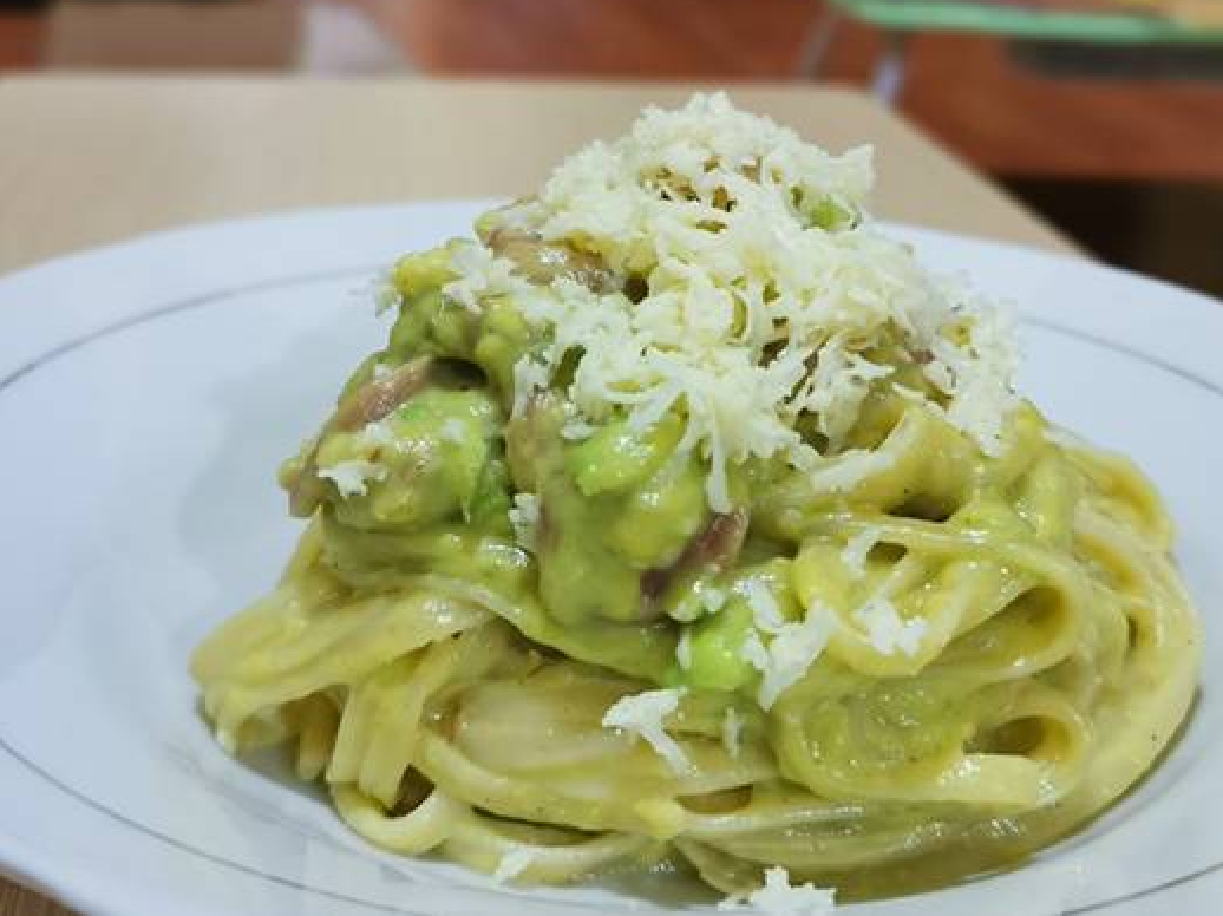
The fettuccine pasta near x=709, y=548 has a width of 4.5 inches.
